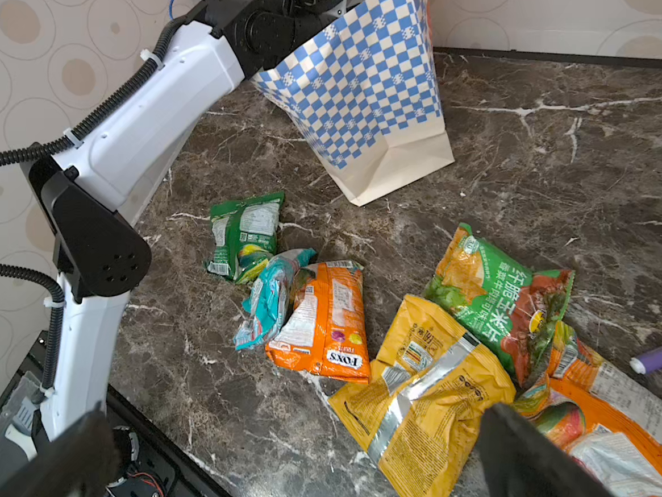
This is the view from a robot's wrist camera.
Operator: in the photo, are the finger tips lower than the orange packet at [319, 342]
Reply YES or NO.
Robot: YES.
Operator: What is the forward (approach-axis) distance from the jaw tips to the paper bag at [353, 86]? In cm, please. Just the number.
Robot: 36
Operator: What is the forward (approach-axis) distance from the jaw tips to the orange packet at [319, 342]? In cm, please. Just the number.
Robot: 29
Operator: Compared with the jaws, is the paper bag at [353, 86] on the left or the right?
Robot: right
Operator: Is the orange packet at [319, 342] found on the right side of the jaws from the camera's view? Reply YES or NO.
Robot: YES.
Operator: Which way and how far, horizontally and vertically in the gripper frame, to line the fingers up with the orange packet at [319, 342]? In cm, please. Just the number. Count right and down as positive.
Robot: (3, 26)
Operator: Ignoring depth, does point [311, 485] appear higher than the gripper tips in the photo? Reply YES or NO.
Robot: NO.
